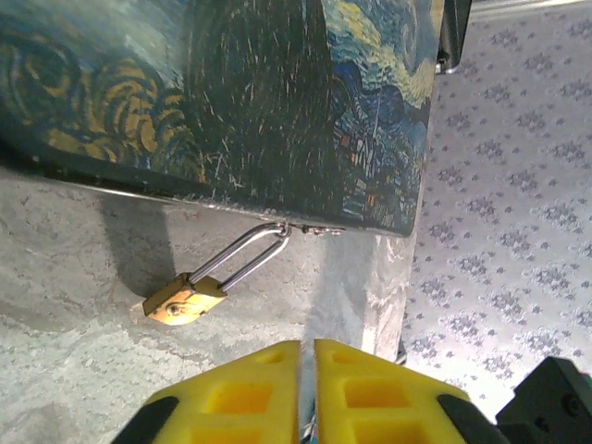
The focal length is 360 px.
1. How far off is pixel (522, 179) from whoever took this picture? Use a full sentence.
Pixel (522, 179) has a depth from the camera of 641mm.
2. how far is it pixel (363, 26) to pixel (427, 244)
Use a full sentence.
A straight line from pixel (363, 26) to pixel (427, 244) would be 613mm long.
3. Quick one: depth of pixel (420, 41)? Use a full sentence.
The camera depth at pixel (420, 41) is 203mm.
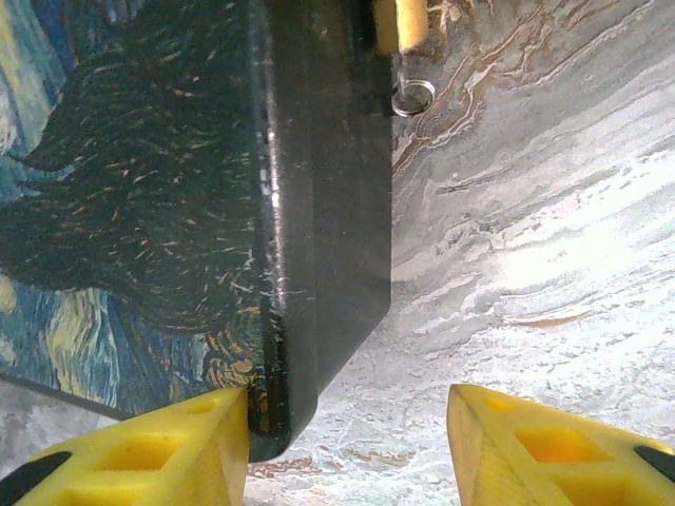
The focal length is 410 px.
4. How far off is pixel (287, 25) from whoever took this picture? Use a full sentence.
Pixel (287, 25) has a depth from the camera of 74mm.
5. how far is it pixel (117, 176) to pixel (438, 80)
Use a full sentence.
A straight line from pixel (117, 176) to pixel (438, 80) would be 105mm long.
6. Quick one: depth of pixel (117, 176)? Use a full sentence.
The camera depth at pixel (117, 176) is 91mm.
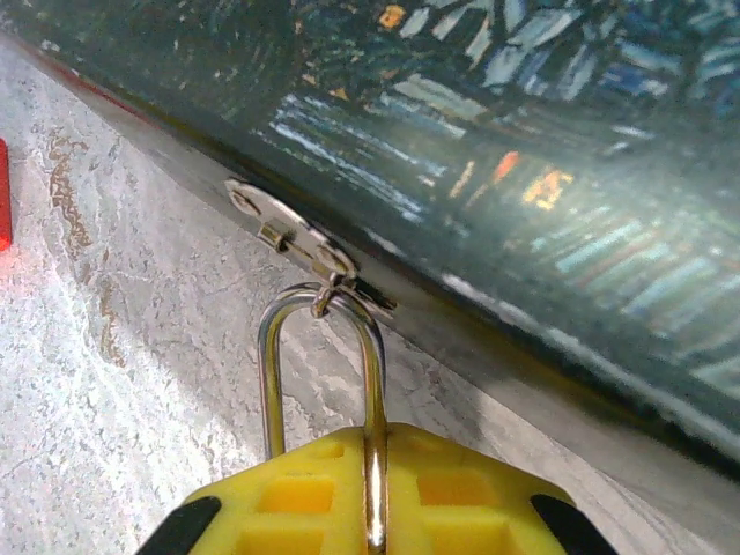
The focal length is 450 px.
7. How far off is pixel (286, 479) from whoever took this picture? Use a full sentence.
Pixel (286, 479) has a depth from the camera of 71mm.
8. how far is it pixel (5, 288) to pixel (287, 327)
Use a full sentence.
A straight line from pixel (5, 288) to pixel (287, 327) would be 126mm long.
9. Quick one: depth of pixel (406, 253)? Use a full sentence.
The camera depth at pixel (406, 253) is 48mm.
